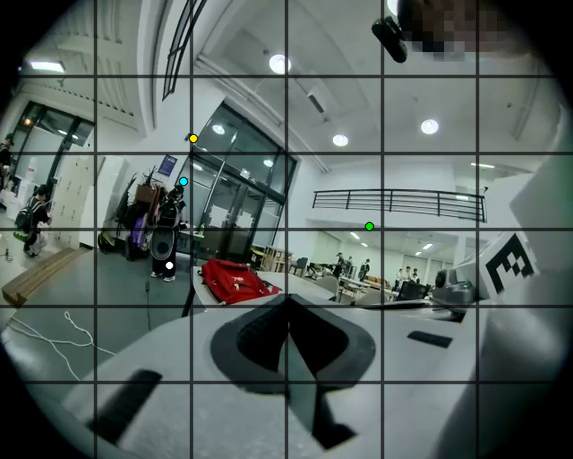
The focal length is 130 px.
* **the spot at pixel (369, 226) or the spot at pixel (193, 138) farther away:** the spot at pixel (369, 226)
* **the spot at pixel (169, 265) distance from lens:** 1.71 metres
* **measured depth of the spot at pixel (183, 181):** 2.66 metres
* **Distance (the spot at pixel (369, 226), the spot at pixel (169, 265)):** 5.24 metres
